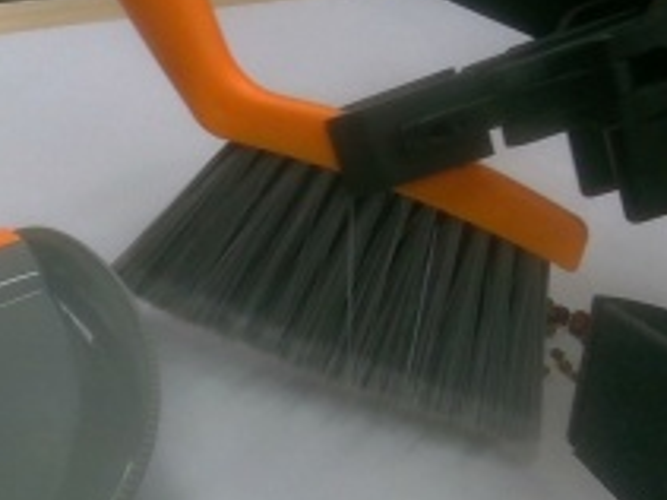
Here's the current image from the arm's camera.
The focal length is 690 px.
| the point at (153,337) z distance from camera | 23 cm |
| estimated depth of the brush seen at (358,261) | 21 cm |
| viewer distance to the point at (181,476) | 19 cm |
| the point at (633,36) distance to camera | 17 cm |
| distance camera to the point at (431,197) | 20 cm |
